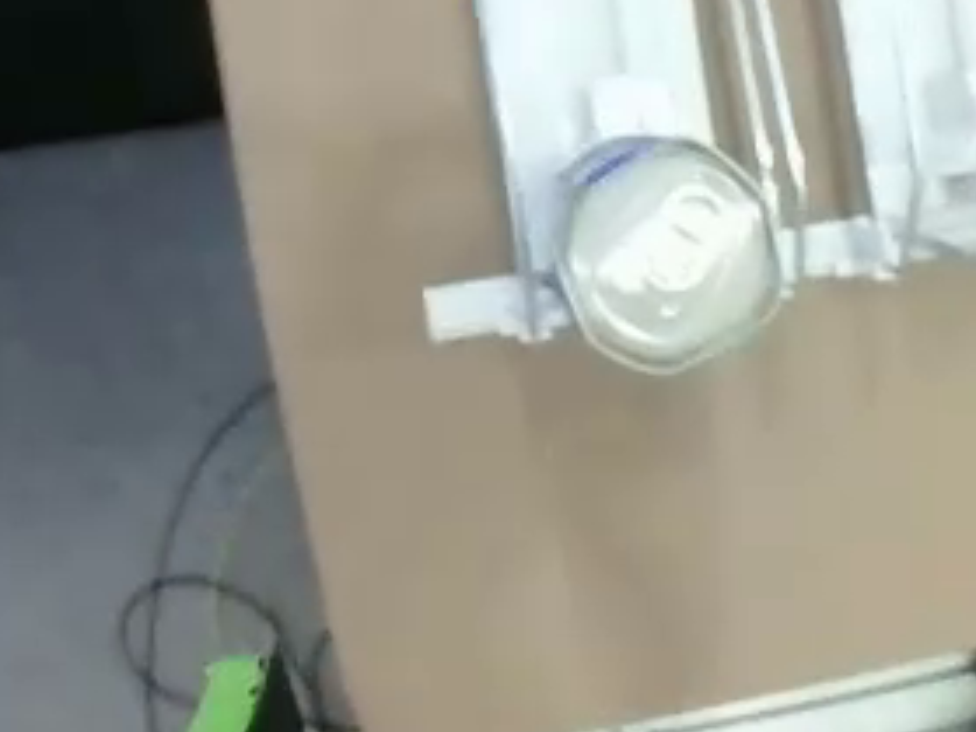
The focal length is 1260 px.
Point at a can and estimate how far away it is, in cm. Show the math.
Location: (673, 278)
Opposite edges: (669, 138), (669, 373)
Size in pixels = 373 - 138 = 235 px
Actual size ~ 5.2 cm
Distance from the camera = focal length * actual size / size in pixels = 1260 * 5.2 / 235 = 27.9 cm
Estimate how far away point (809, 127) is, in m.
0.42
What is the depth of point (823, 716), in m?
0.59
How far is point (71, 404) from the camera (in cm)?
129.8
